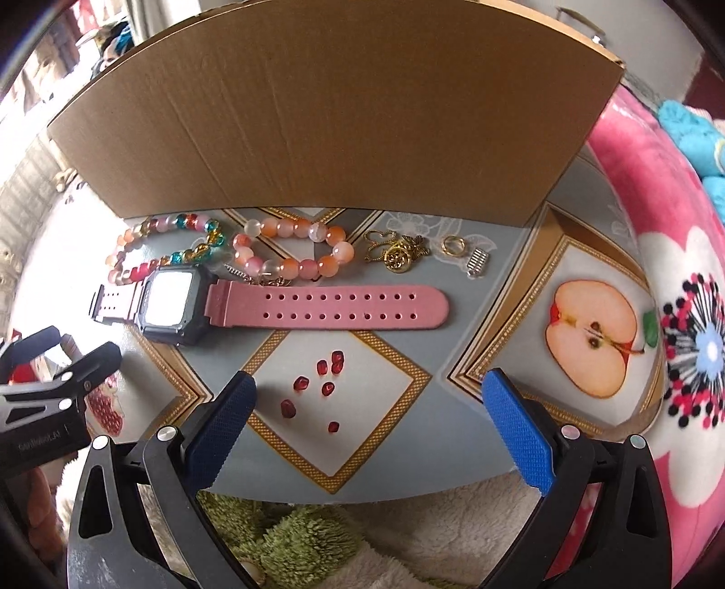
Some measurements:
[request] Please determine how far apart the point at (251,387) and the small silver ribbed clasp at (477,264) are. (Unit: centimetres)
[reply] ~12.0 cm
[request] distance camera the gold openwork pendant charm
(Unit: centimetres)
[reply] ~13.3 cm
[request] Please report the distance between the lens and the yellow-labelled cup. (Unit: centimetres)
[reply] Not found
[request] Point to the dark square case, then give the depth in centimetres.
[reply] (198,308), 11.1 cm
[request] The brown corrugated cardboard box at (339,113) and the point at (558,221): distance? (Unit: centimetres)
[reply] ~14.2 cm
